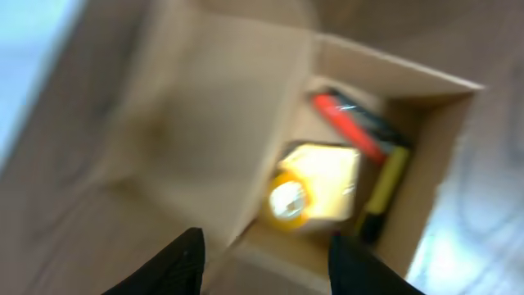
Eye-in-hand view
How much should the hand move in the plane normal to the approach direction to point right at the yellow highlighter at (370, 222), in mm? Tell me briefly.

The gripper should go 113 millimetres right and 122 millimetres down.

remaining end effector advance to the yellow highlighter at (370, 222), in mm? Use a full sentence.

The remaining forward travel before the fingers are even with the yellow highlighter at (370, 222) is 146 millimetres.

